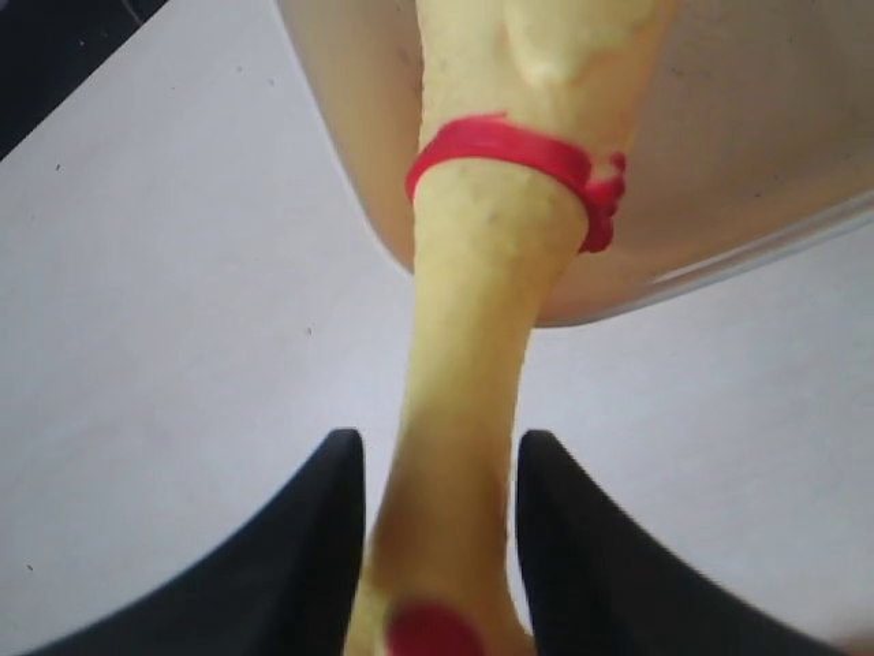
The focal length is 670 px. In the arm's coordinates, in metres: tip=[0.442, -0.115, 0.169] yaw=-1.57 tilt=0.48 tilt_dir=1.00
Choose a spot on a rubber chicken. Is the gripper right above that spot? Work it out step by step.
Rubber chicken: at (444, 580)
Going straight down, the gripper lands at: (444, 476)
Error right in the image ≈ 0.006 m
Error up in the image ≈ -0.011 m
Image right, in the arm's axes = (cos(yaw), sin(yaw)) = (cos(-1.57), sin(-1.57)) = (0.001, -1.000)
Image up, in the arm's axes = (-sin(yaw), cos(yaw)) = (1.000, 0.001)
Move = error right · image right + error up · image up = 0.006 · (0.001, -1.000) + (-0.011) · (1.000, 0.001) = (-0.011, -0.006) m
Target = tip + move = (0.442, -0.115) + (-0.011, -0.006) = (0.431, -0.121) m
Distance to move = √((-0.011)² + (-0.006)²) = 0.013 m
Lined up (within 0.02 m)? 0.013 < 0.02, so yes
